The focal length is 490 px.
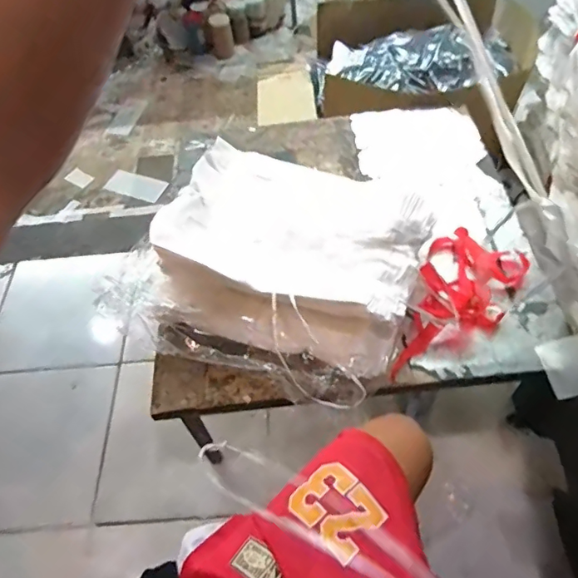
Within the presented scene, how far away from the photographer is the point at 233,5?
7.059 ft

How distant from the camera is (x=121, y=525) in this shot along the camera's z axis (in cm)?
112.6

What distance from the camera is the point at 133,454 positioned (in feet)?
3.946

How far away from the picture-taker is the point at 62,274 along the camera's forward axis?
163.2cm

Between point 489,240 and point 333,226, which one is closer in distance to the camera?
point 333,226

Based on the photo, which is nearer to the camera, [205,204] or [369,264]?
[369,264]

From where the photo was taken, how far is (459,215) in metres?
1.029

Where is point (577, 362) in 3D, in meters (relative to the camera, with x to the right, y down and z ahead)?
(0.484, 0.122, 0.823)

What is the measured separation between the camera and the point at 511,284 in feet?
3.094

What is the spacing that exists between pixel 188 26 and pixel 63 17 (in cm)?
229.2

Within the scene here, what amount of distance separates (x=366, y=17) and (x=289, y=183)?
95.2 centimetres

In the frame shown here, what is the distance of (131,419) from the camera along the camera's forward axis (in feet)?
4.090

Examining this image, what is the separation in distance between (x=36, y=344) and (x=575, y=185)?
166.3 cm

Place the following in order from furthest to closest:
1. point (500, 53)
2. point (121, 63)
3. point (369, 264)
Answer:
point (121, 63) > point (500, 53) > point (369, 264)

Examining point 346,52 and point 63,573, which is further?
point 346,52

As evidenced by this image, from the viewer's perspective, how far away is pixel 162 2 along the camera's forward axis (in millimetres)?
2315

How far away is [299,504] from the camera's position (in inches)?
23.15

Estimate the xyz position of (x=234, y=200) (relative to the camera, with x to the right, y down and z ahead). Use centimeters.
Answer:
(-10.3, -16.9, 94.1)

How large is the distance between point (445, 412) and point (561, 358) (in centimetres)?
37.5

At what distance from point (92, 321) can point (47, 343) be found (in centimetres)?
15.5

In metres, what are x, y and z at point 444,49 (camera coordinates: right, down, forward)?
(0.431, -0.663, 1.342)

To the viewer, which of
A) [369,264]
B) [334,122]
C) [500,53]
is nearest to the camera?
[369,264]

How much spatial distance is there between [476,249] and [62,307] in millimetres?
1326
